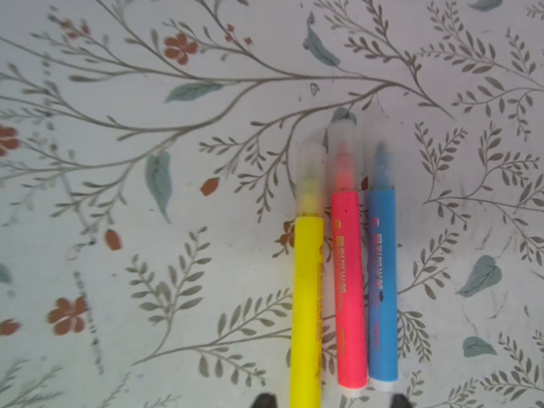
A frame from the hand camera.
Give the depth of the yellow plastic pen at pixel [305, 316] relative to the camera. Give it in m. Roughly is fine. 0.16 meters
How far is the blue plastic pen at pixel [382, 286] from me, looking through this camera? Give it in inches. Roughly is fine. 6 inches
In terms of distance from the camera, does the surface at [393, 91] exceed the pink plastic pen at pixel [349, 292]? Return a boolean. true
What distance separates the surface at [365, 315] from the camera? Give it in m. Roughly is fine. 0.16 meters
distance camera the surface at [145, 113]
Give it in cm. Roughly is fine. 18 centimeters
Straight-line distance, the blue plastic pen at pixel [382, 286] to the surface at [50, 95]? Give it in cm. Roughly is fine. 18 centimeters
